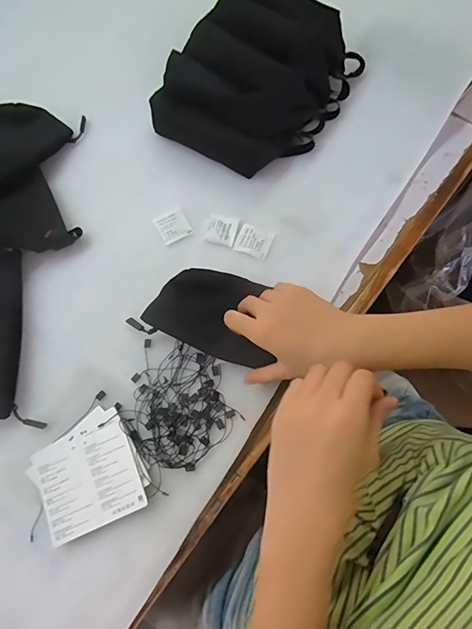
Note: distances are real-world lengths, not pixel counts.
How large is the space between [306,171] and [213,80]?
0.160m

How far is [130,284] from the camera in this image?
1.584 ft

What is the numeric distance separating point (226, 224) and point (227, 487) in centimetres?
30.8

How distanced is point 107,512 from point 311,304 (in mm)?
292

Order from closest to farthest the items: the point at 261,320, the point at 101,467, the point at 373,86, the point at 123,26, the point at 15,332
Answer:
the point at 261,320 < the point at 101,467 < the point at 15,332 < the point at 373,86 < the point at 123,26

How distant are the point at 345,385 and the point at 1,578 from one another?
396mm

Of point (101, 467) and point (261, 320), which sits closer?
point (261, 320)

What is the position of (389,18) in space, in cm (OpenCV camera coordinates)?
(22.4, -43.1, 57.1)

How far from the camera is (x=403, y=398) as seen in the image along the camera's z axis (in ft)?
1.676

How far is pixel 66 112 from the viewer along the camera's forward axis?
0.561 metres

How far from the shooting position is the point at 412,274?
66.2 centimetres

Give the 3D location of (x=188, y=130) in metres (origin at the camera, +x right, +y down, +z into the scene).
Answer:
(-0.062, -0.240, 0.513)

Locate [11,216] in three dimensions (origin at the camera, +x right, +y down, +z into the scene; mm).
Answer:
(-275, -119, 479)

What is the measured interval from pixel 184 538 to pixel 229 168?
1.438 ft

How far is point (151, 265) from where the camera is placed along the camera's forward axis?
1.605ft

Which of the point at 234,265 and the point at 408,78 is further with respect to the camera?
the point at 408,78

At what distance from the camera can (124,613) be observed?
1.254ft

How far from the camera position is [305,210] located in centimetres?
50.2

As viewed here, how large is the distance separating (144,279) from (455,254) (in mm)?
502

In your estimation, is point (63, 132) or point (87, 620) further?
point (63, 132)

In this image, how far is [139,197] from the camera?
51.3 cm

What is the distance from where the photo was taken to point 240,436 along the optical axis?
0.421 meters

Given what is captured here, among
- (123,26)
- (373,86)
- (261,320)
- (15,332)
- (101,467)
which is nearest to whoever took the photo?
(261,320)
